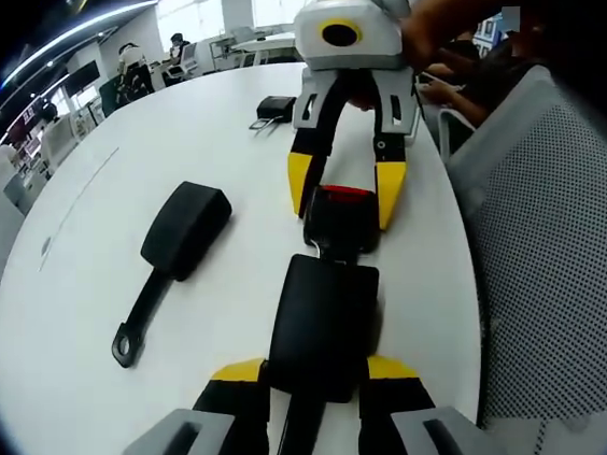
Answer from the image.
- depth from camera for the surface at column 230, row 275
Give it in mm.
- about 149 mm
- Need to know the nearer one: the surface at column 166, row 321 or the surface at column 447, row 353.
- the surface at column 447, row 353
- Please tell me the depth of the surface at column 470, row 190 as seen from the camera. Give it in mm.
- about 191 mm
